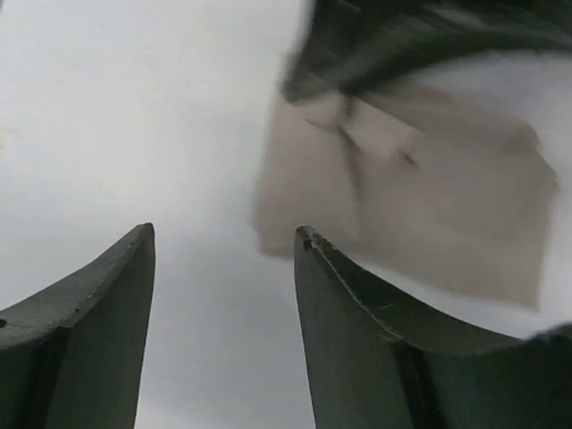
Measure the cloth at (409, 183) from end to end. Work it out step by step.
Actual size: about 13.5 cm
Opposite edges: (264, 155), (550, 211)
Size in pixels = sqrt((550 - 264)^2 + (211 - 155)^2) = 291 px
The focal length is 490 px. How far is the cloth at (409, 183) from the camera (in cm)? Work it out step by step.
Depth = focal length * actual size / size in pixels = 490 * 13.5 / 291 = 22.7 cm
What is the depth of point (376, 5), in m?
0.166
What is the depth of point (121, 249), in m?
0.122
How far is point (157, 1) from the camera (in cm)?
22.5
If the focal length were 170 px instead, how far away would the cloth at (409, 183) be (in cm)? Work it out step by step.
Depth = focal length * actual size / size in pixels = 170 * 13.5 / 291 = 7.9 cm
